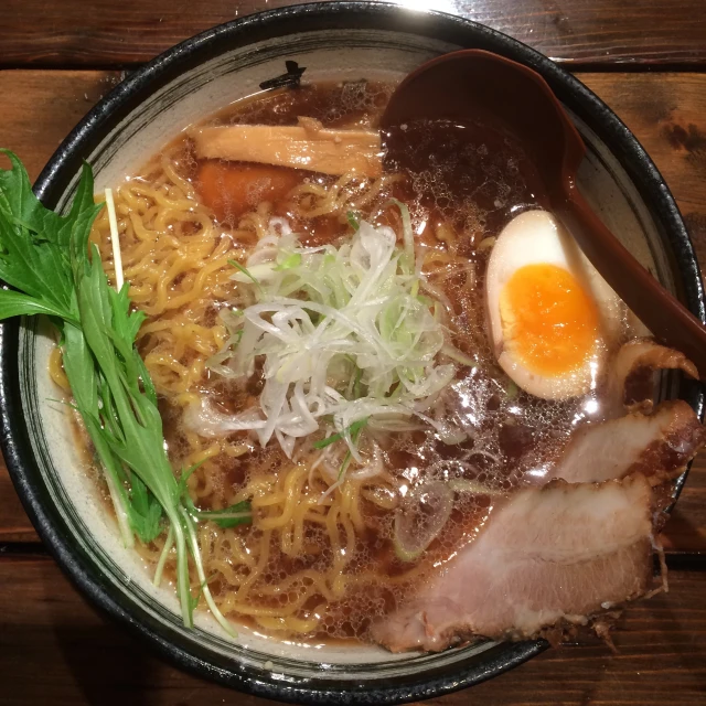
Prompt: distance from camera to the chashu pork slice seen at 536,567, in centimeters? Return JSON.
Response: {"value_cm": 24.3}

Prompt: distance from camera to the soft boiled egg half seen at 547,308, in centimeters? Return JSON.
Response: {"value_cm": 26.2}

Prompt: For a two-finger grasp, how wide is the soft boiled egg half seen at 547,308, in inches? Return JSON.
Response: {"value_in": 1.5}

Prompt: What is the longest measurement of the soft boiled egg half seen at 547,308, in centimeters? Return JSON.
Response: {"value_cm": 5.8}

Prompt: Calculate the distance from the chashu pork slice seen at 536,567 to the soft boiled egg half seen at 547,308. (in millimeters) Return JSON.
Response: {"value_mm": 78}

